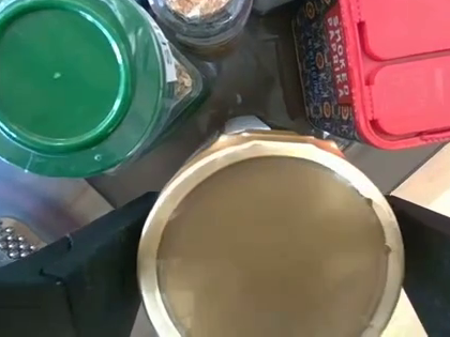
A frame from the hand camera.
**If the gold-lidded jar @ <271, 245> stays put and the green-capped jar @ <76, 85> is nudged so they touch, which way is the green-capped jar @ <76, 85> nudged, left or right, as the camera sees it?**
right

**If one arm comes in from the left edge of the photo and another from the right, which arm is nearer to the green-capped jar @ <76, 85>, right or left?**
left

